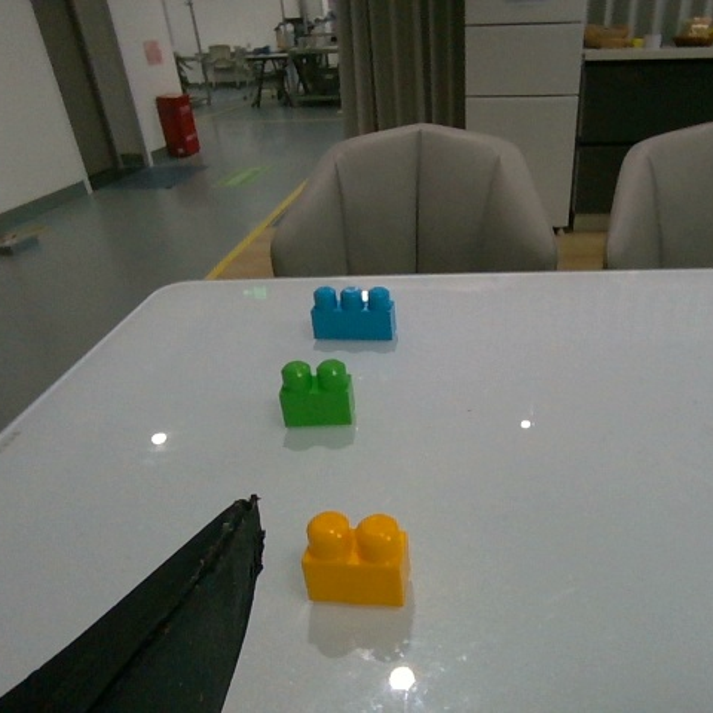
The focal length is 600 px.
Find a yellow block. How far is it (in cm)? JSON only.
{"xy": [355, 559], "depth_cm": 36.9}
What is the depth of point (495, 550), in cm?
42.4
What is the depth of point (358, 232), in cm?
104.7
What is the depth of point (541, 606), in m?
0.38
